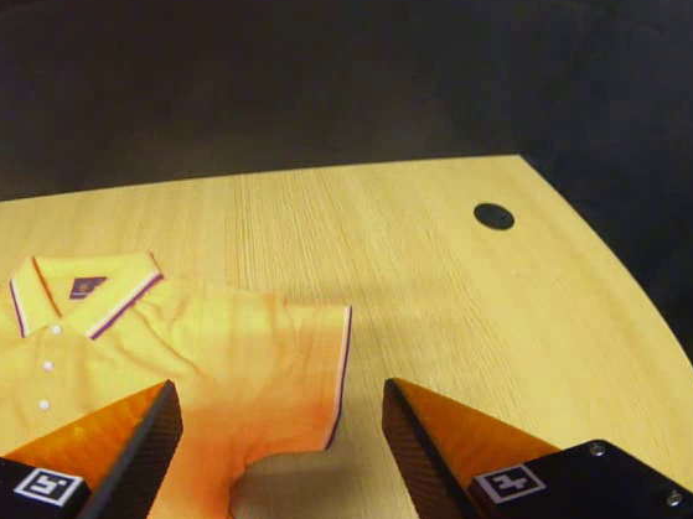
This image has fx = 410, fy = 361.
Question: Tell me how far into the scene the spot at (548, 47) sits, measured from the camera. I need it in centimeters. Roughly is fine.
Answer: Roughly 40cm.

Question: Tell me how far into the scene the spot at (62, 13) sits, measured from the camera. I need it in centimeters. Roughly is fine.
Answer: Roughly 25cm.

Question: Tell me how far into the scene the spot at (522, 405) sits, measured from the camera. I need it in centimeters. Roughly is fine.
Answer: Roughly 27cm.

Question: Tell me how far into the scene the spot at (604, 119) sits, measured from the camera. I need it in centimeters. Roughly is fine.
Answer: Roughly 51cm.

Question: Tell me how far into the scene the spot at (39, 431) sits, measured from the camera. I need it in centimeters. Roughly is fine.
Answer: Roughly 20cm.

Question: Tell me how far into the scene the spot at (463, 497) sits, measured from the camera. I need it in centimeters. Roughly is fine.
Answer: Roughly 8cm.

